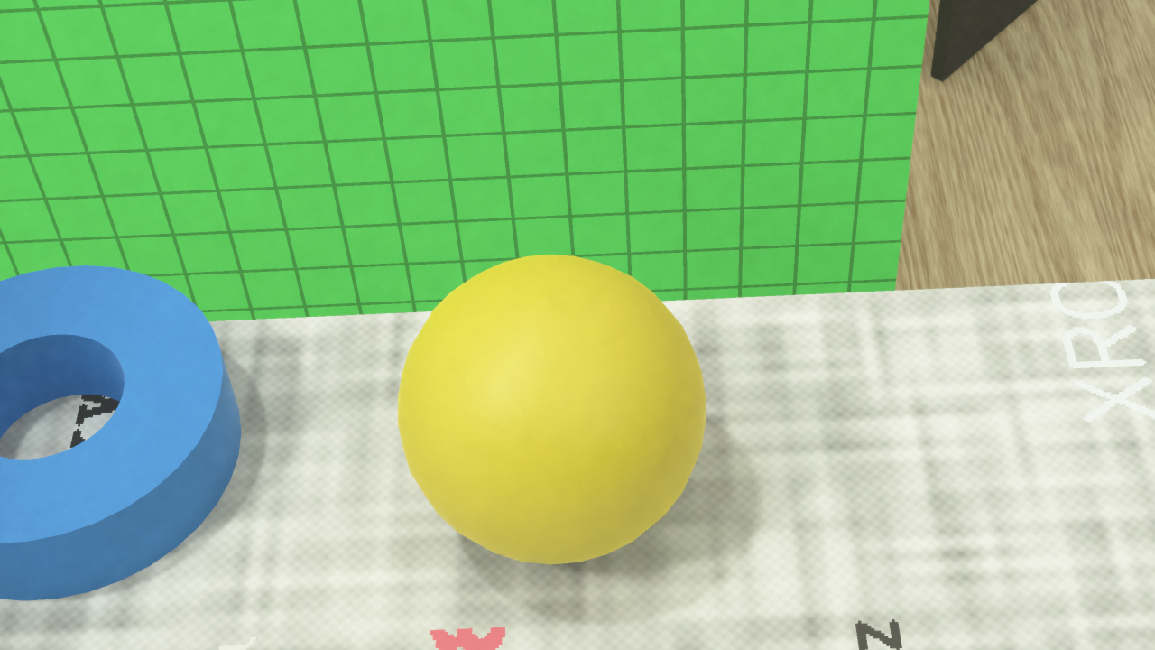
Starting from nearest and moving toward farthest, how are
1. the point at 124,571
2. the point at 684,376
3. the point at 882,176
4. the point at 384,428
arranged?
the point at 684,376, the point at 124,571, the point at 384,428, the point at 882,176

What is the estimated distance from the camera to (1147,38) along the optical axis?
169.8 cm

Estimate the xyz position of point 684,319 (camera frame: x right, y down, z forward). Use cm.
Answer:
(2.3, -0.1, 37.6)

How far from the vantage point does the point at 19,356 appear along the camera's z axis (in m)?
0.36

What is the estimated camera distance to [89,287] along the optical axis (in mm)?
365

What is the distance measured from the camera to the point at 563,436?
0.30 meters

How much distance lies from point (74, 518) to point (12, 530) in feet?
0.04

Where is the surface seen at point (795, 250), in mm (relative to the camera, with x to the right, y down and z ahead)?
(108, -37, 869)

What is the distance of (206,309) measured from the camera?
89.4cm

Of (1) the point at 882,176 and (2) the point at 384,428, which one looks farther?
(1) the point at 882,176

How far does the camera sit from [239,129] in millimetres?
805

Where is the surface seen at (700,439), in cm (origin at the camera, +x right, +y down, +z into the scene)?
(2.2, 2.1, 31.8)

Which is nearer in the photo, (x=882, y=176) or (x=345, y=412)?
(x=345, y=412)

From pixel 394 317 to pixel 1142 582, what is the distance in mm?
162

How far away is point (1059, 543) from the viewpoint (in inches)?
13.10

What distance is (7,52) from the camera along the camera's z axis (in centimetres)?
77.0

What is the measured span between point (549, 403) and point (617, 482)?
0.02 meters

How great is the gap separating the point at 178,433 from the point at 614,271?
0.299 ft

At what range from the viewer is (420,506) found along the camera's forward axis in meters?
0.35

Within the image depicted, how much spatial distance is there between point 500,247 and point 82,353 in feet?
1.67

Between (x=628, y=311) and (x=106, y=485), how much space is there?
105mm

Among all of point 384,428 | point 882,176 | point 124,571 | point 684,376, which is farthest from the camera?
point 882,176

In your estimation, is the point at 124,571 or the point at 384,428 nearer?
the point at 124,571
